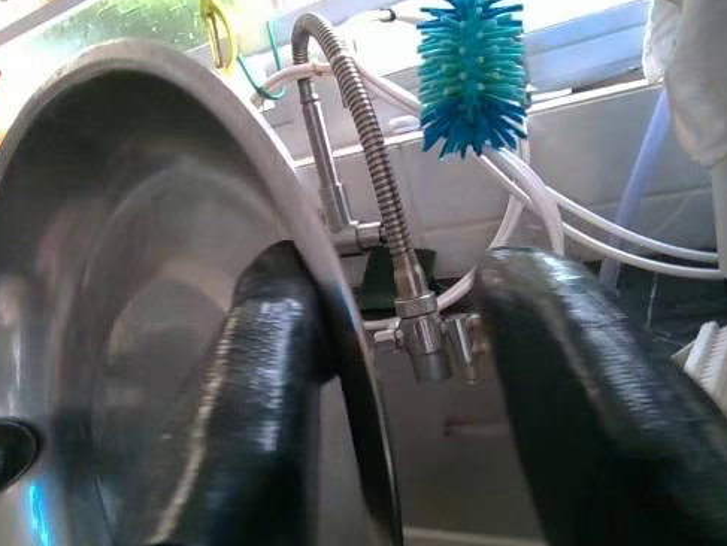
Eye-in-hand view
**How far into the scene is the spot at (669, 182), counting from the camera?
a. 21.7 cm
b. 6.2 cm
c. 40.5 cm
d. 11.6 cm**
c

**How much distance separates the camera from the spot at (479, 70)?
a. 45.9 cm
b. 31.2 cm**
b

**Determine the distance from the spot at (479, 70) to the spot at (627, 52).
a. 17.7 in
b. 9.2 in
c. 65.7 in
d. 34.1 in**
b

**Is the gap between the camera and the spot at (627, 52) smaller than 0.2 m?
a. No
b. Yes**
a

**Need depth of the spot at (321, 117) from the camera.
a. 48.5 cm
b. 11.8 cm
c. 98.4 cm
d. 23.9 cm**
a

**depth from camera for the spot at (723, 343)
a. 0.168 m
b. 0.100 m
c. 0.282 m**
c

